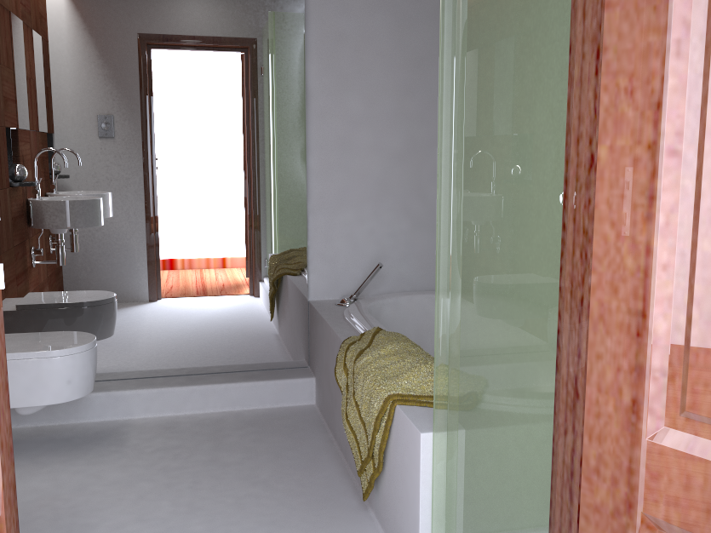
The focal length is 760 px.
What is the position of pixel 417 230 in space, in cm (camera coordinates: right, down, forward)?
(30, -18, 367)

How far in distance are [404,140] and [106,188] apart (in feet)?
4.47

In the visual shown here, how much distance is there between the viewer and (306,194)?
351 centimetres

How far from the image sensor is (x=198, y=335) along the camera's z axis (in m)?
3.49

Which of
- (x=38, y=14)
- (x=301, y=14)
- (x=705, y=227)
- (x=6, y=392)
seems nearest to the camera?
(x=705, y=227)

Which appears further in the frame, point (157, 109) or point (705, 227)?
point (157, 109)

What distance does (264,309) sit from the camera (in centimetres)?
354

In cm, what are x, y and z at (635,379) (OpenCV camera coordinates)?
(32, 13, 86)

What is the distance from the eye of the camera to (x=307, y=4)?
11.2 ft

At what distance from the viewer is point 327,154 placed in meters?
3.52

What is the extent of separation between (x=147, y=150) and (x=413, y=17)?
1356mm

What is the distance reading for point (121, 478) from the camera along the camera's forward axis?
271 centimetres

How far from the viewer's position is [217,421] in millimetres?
3280

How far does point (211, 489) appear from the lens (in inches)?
103

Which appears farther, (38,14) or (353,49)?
(353,49)

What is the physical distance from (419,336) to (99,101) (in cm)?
175

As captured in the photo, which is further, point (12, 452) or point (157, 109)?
point (157, 109)

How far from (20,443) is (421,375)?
178 centimetres

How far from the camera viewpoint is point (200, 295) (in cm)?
347

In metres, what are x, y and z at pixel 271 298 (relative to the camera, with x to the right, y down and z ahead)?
(-0.39, 0.15, 3.54)

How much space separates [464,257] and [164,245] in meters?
2.01

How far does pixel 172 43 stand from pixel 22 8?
0.60 meters

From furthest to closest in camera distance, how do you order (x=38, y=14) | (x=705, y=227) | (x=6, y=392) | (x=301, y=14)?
(x=301, y=14) > (x=38, y=14) > (x=6, y=392) > (x=705, y=227)
